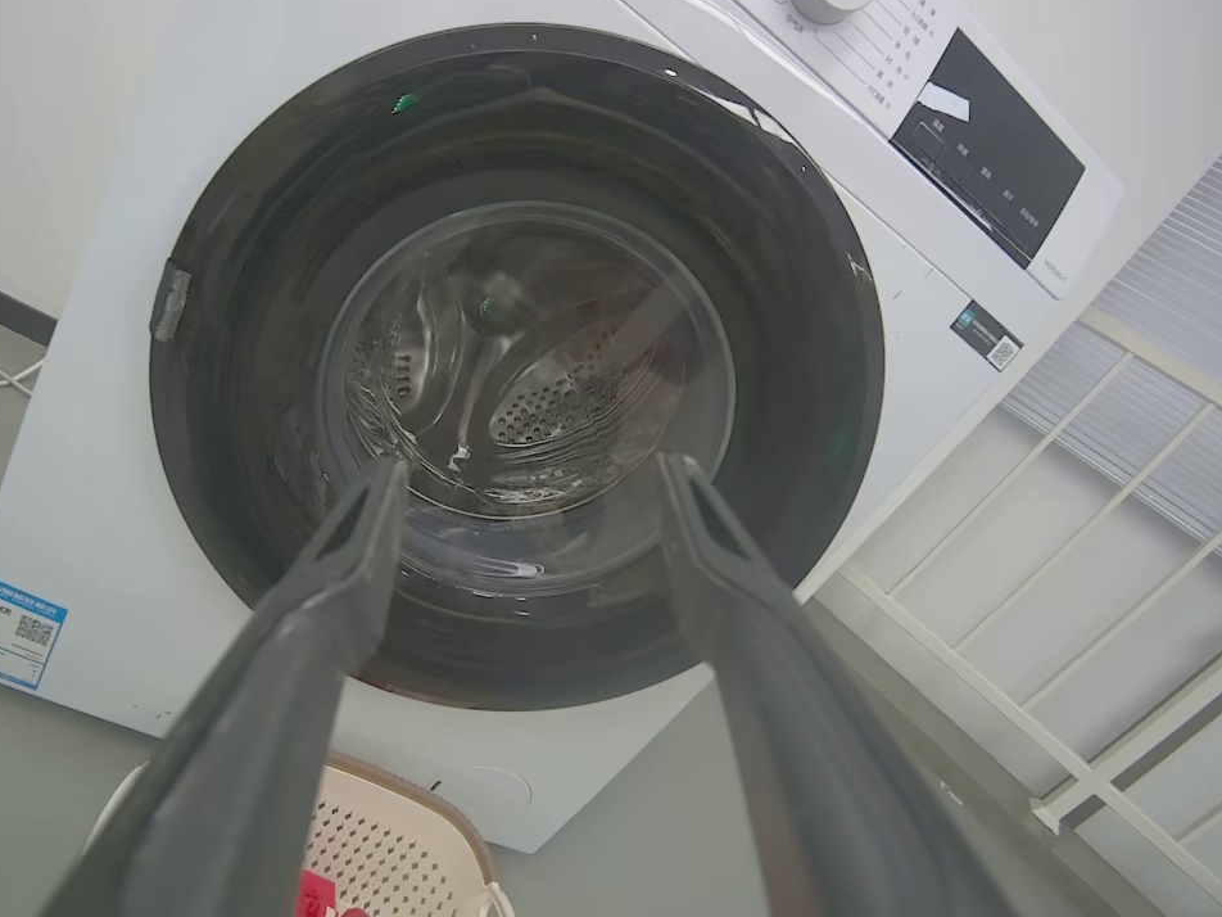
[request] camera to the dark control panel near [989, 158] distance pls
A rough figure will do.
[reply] Around 42 centimeters.
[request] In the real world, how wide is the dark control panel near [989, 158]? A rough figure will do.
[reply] I'd say 9 centimeters.
